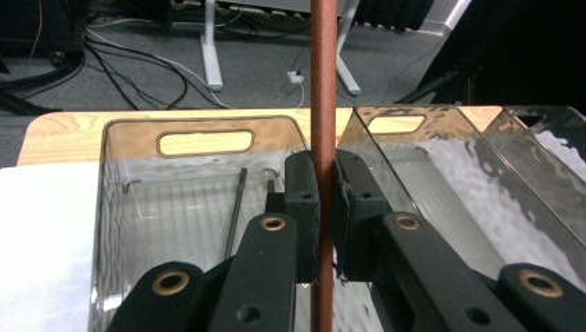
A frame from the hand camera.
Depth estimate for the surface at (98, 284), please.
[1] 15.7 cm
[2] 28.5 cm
[1] 15.7 cm
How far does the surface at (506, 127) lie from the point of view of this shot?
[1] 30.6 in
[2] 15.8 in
[2] 15.8 in
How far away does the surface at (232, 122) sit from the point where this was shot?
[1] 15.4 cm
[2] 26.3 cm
[2] 26.3 cm
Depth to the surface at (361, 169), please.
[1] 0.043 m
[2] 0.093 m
[2] 0.093 m
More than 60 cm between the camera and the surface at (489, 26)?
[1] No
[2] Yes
[2] Yes
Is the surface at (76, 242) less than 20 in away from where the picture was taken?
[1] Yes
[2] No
[1] Yes
